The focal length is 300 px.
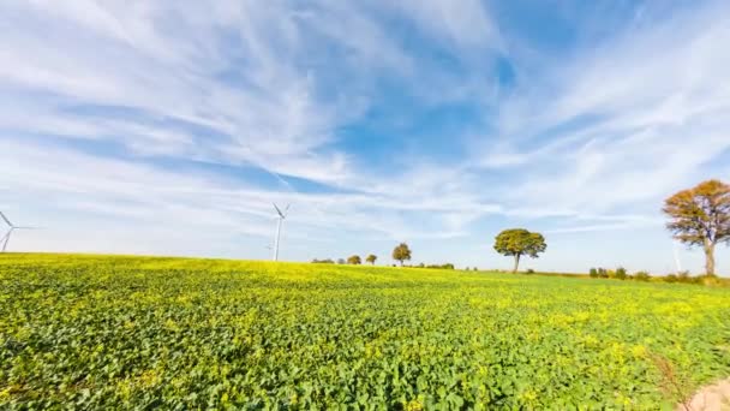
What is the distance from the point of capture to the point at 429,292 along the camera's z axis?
33719 millimetres

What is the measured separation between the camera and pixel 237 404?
718 centimetres

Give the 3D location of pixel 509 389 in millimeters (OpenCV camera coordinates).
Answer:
(4020, 5120, 8289)

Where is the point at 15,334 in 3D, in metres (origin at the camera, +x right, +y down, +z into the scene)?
(-13.94, 5.14, 11.88)

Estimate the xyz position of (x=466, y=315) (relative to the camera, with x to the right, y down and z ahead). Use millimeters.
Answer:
(6827, 7393, 20078)

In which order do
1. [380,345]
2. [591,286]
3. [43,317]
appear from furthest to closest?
1. [591,286]
2. [43,317]
3. [380,345]

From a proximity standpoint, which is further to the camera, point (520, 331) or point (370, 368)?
point (520, 331)

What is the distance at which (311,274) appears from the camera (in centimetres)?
4719

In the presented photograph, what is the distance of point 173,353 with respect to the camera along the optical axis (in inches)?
419

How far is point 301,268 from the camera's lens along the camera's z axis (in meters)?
55.4

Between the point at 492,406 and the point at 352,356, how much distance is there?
16.3 ft

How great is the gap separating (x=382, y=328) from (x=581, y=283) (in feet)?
206

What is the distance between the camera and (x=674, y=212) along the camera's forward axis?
69125mm

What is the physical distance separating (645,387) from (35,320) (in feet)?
79.7

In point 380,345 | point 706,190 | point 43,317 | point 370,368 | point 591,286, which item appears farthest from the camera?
point 706,190

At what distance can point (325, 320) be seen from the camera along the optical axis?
16.4m

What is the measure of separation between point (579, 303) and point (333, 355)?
92.4 feet

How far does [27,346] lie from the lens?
10.7 m

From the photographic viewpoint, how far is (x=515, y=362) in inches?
419

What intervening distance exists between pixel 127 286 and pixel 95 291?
300cm

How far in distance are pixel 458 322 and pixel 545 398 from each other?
382 inches

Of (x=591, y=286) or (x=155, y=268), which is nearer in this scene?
(x=155, y=268)

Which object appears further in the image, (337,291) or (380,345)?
(337,291)
